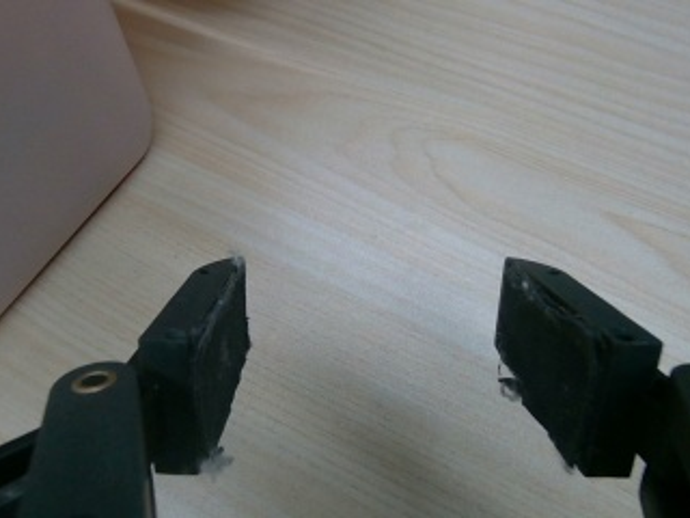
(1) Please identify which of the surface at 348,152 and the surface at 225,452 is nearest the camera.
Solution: The surface at 225,452.
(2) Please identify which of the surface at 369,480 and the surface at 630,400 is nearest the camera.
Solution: The surface at 630,400.
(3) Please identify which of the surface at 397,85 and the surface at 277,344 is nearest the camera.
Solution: The surface at 277,344.
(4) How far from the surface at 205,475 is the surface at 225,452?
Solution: 0.7 centimeters.
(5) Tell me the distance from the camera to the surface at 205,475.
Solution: 12.3 centimeters.
